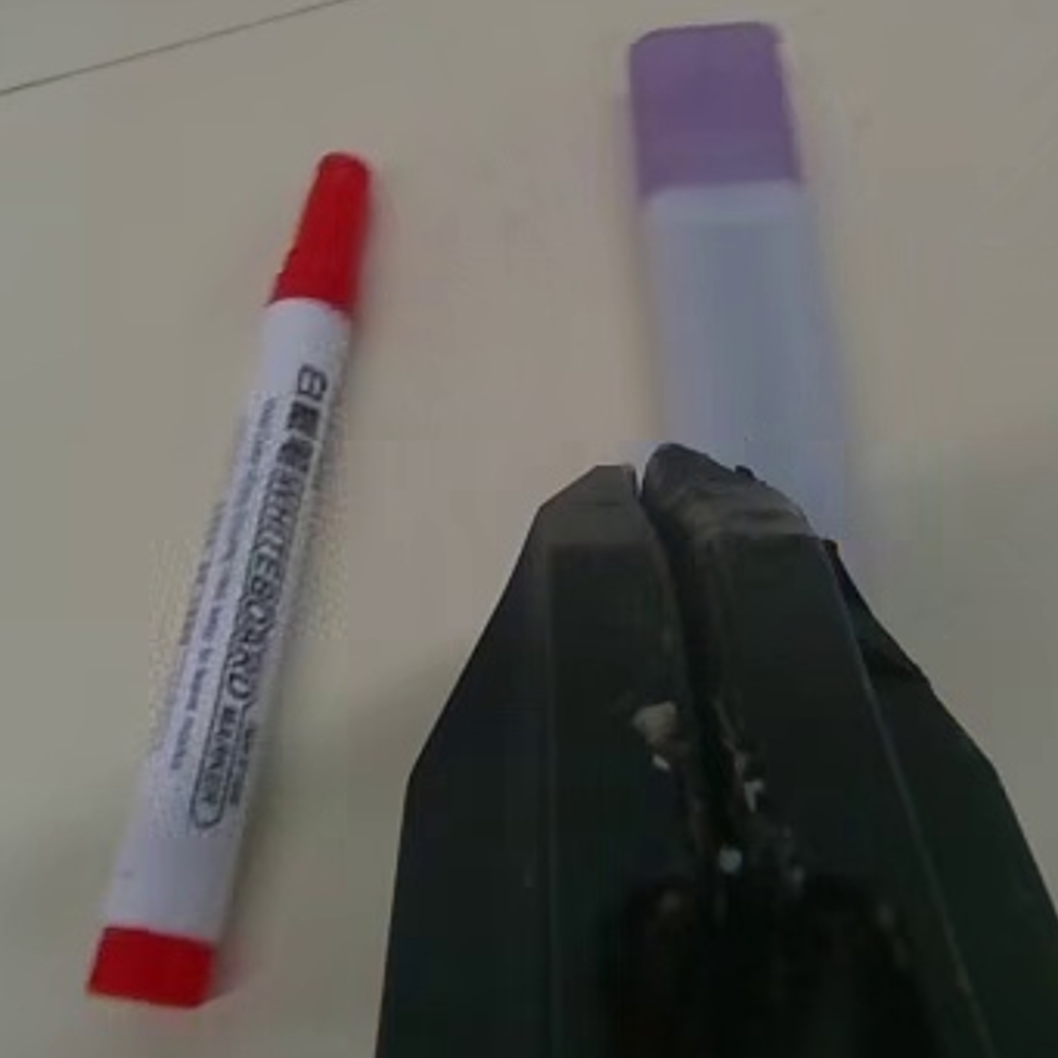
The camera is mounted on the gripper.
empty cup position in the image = No empty cup in this image.
